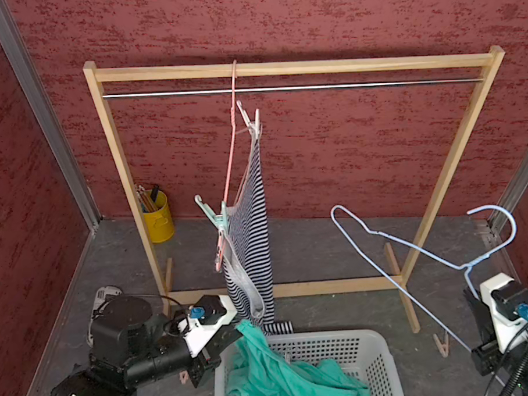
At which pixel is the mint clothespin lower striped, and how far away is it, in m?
(221, 221), 0.607 m
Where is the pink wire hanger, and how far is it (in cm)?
(219, 253), 59.5 cm
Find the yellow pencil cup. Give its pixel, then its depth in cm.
(160, 229), 112.3 cm
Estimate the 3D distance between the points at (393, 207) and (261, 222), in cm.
50.2
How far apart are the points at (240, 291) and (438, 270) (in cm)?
62.4
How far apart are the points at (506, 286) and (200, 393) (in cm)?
66.5
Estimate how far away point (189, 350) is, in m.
0.583
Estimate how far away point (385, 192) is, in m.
1.184
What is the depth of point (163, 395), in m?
0.903
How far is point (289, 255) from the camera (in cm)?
114.7
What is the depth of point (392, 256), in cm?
112.9
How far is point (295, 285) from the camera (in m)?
1.033
